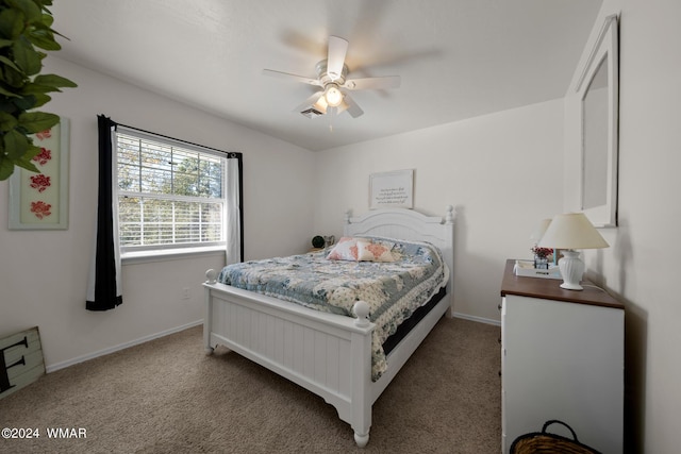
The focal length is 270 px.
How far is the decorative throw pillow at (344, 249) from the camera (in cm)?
295.6
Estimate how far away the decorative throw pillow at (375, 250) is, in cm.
284.6
